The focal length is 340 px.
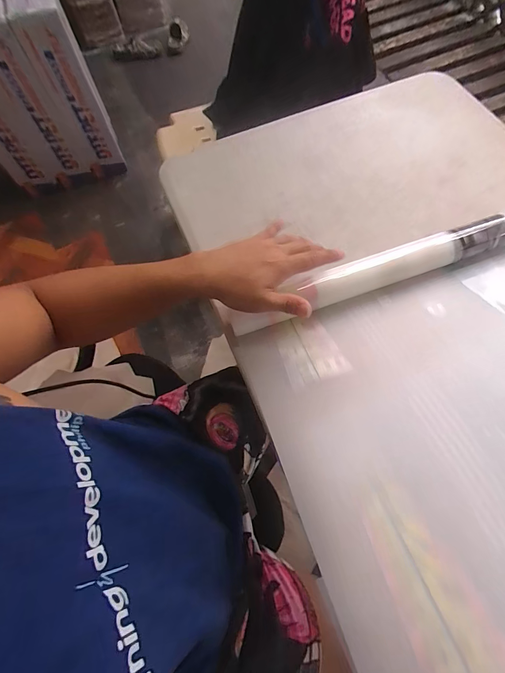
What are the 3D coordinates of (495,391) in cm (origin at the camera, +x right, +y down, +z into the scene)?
(25.6, 5.7, 35.6)

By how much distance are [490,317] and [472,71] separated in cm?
253.3

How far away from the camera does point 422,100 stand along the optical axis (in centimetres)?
63.2

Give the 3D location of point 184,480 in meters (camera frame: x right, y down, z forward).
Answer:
(-0.079, 0.168, 0.414)

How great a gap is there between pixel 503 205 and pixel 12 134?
172.7 centimetres

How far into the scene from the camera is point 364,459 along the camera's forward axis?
358 millimetres

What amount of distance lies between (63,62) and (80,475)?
5.147 ft

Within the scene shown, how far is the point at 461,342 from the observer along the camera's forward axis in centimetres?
39.8

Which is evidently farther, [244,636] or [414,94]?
[414,94]

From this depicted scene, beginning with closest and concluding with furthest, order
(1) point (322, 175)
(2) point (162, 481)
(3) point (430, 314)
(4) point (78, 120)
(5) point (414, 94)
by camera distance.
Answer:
(2) point (162, 481)
(3) point (430, 314)
(1) point (322, 175)
(5) point (414, 94)
(4) point (78, 120)

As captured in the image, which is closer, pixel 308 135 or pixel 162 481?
pixel 162 481

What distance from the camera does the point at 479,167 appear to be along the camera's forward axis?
558 mm

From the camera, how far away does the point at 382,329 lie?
1.415 feet

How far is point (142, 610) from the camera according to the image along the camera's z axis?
26.4 cm

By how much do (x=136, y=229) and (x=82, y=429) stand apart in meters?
1.491

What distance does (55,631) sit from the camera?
0.199 metres

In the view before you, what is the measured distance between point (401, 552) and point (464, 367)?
200mm

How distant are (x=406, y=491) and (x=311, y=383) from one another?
145mm

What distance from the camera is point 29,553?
0.209 m

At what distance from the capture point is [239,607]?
1.573 ft

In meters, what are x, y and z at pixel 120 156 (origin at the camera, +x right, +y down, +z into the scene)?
(-0.628, -0.869, 1.635)

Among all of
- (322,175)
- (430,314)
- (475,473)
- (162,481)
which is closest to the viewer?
(475,473)

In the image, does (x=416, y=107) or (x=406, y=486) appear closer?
(x=406, y=486)
